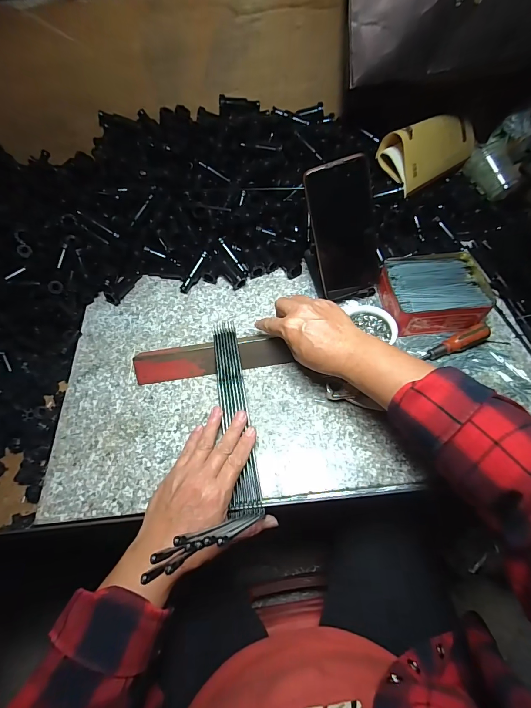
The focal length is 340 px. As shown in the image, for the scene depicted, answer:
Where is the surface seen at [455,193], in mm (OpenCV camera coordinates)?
(322, -270, 577)

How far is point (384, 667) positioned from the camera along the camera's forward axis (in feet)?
0.990

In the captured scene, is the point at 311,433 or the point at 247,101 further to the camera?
the point at 247,101

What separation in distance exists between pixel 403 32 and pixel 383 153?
5.36 inches

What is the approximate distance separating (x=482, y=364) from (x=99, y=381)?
49.0 centimetres

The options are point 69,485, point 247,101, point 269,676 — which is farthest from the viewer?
point 247,101

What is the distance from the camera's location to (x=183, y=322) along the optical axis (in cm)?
49.4

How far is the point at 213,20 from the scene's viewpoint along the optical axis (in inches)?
19.40

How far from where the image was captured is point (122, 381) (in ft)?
1.462

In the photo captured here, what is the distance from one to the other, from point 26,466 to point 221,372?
0.256 meters

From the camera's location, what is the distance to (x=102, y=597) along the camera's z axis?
27.7 cm

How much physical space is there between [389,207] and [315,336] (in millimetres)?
302

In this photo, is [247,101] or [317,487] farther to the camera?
[247,101]

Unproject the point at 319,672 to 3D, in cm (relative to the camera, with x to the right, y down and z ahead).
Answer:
(4.9, 28.8, 30.9)

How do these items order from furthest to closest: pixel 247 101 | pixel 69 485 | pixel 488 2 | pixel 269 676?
pixel 247 101, pixel 488 2, pixel 69 485, pixel 269 676

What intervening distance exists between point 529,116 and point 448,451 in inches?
23.52

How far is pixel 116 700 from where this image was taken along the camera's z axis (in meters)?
0.268

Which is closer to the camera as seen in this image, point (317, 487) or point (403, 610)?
point (317, 487)

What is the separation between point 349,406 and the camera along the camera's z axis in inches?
16.07

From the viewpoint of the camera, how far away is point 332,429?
0.394m

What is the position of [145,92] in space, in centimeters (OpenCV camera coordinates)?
(-19.4, -42.2, 55.3)

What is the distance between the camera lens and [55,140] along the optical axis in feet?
1.987

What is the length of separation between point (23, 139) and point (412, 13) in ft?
2.102
